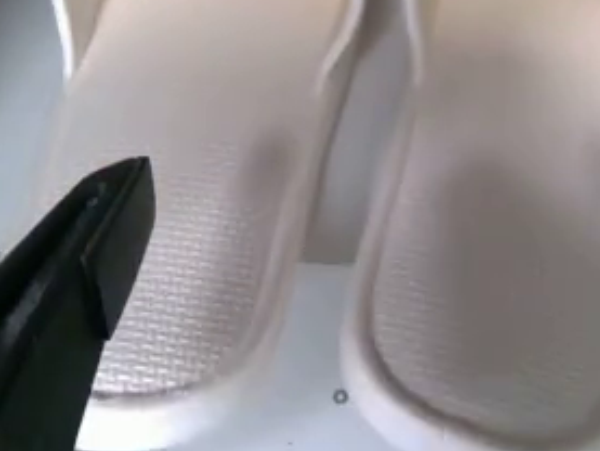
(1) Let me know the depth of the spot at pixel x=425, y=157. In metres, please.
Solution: Depth: 0.189 m.
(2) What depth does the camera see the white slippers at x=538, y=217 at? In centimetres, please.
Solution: The camera is 17.8 cm from the white slippers at x=538, y=217.
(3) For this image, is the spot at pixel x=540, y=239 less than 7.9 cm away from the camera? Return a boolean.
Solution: False
